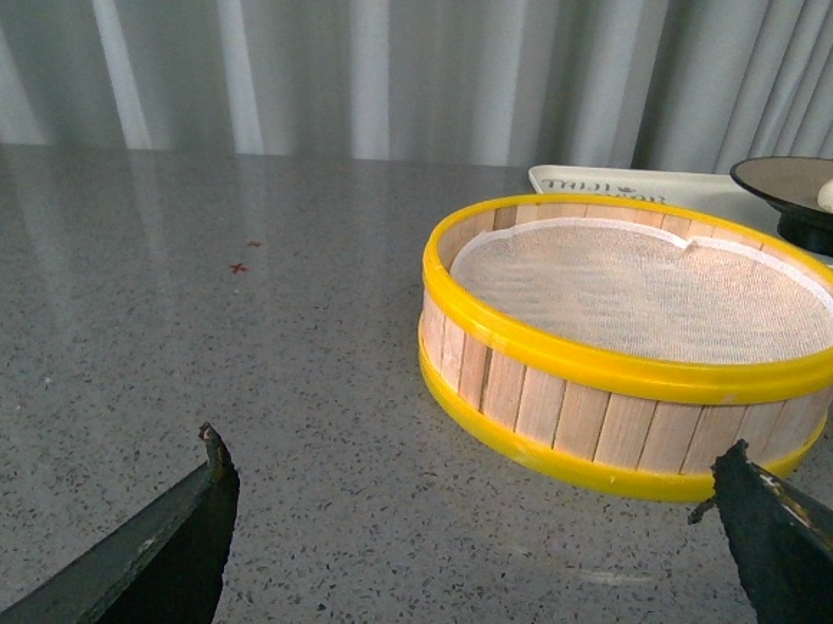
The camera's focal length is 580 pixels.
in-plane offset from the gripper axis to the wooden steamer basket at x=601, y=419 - 2.4 in right, then 2.6 in down
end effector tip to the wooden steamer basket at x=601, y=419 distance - 5.4 in
